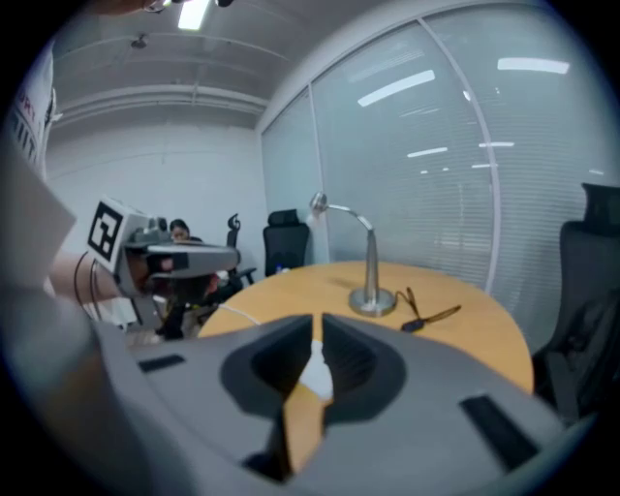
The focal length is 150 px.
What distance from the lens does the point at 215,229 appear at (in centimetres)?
173.6

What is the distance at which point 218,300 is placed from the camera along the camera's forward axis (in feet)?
4.034

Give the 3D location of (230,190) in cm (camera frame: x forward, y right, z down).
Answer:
(181.3, -116.0, -75.3)

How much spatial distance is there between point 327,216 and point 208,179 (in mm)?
1731

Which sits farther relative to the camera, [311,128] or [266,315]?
[311,128]

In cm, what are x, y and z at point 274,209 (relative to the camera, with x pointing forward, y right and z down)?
(181.6, -49.4, -44.4)

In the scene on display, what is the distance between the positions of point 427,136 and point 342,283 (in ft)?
2.811

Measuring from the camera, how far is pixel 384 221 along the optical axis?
2.689ft

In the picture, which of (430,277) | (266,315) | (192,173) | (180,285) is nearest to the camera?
(180,285)

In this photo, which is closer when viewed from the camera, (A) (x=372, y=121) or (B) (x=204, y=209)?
(A) (x=372, y=121)

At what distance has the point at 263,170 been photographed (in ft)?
6.221

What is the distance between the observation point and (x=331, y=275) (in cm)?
73.1

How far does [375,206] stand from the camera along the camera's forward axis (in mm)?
845

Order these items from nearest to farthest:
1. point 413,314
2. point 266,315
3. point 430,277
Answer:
point 413,314
point 266,315
point 430,277

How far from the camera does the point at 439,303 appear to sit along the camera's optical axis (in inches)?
14.49

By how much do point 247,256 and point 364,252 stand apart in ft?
5.470

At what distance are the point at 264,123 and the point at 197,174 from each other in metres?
1.182

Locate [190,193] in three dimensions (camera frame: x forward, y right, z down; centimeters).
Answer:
(151.0, -159.3, -66.1)

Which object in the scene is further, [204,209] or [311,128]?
[204,209]

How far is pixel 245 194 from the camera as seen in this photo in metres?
1.938

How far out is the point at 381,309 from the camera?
1.202ft

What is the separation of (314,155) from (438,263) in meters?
1.188

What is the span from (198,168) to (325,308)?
2.280m
